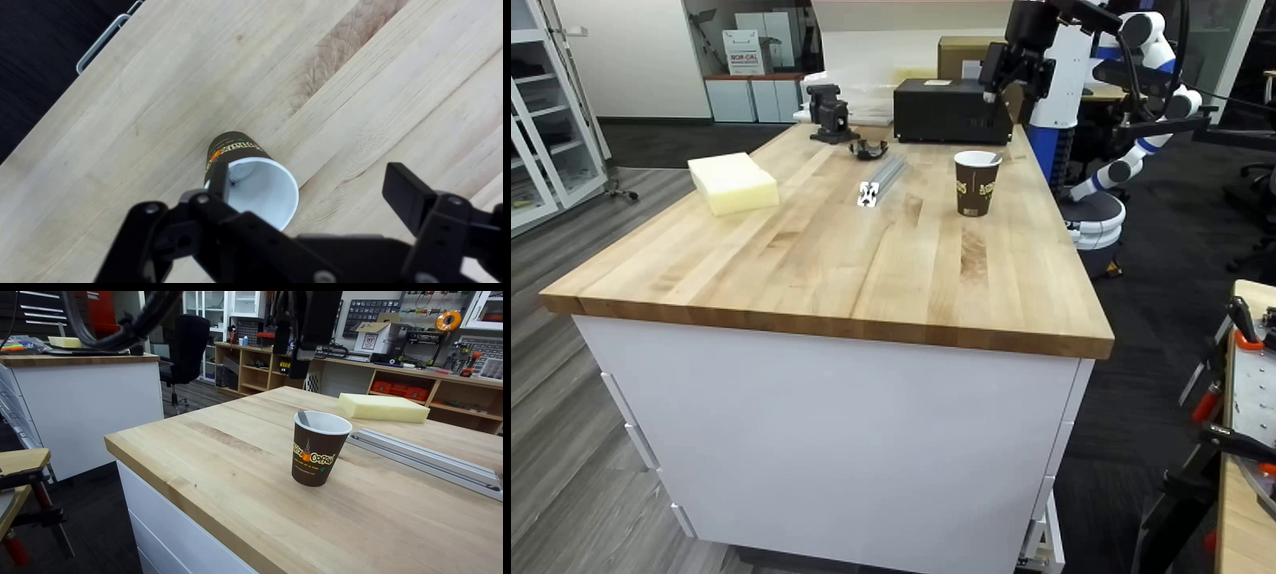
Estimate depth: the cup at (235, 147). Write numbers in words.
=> two hundred sixty-eight millimetres
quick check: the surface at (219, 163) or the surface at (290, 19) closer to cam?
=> the surface at (219, 163)
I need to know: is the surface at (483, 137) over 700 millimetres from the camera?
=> no
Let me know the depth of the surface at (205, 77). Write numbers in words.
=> three hundred nine millimetres
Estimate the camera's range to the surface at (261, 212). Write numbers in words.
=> two hundred eighty-one millimetres
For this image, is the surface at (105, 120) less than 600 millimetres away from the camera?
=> yes
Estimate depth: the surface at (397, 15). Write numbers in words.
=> three hundred thirty-two millimetres
